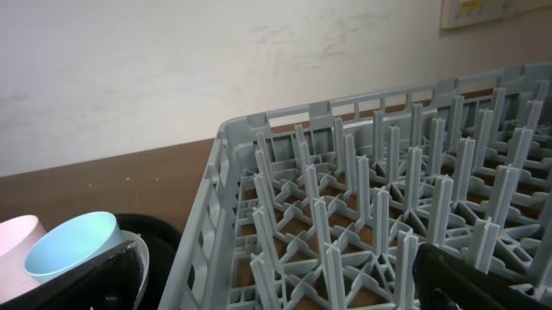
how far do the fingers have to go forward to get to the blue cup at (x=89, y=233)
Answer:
153 mm.
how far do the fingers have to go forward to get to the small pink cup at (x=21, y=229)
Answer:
165 mm.
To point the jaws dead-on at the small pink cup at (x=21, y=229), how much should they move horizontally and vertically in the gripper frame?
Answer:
273 mm left and 127 mm down.
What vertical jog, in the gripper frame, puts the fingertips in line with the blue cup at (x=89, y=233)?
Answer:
122 mm down.
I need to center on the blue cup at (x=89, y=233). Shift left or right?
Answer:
Left.
